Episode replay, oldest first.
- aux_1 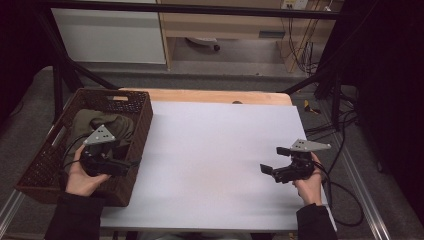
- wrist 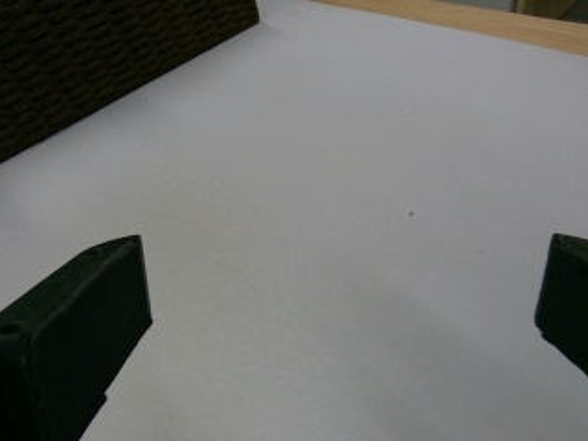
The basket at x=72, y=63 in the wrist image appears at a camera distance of 39 cm.
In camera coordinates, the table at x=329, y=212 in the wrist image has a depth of 26 cm.
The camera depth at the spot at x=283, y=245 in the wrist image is 25 cm.
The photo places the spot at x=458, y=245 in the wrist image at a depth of 22 cm.
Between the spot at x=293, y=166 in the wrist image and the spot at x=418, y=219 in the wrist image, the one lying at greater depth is the spot at x=293, y=166 in the wrist image.
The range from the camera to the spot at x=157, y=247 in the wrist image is 27 cm.
